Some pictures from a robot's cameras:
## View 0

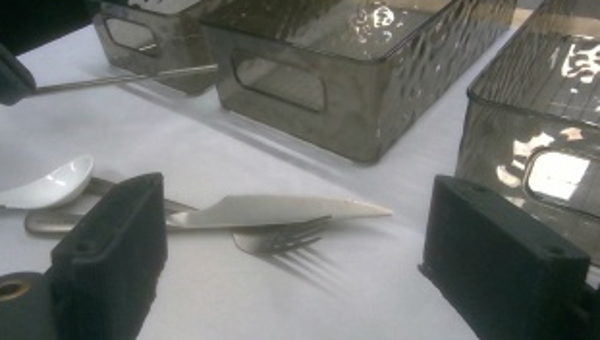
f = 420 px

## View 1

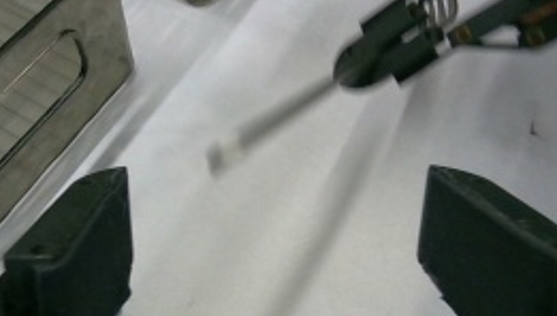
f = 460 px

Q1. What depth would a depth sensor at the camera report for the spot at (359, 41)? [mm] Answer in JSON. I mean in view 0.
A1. {"value_mm": 426}

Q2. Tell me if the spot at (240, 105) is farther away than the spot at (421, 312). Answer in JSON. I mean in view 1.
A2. {"value": true}

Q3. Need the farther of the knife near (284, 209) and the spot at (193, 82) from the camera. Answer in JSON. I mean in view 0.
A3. {"value": "spot at (193, 82)"}

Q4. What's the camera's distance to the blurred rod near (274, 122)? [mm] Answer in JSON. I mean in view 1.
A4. {"value_mm": 242}

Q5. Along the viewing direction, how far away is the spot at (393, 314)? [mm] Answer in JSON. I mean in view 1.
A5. {"value_mm": 203}

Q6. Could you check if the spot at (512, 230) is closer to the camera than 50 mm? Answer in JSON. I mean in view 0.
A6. {"value": false}

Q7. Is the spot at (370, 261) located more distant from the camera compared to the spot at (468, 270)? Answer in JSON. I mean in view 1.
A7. {"value": true}

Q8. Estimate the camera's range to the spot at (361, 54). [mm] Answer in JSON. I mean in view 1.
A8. {"value_mm": 190}

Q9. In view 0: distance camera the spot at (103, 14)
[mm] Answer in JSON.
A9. {"value_mm": 386}

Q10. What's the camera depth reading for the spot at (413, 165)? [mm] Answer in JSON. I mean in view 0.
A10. {"value_mm": 285}

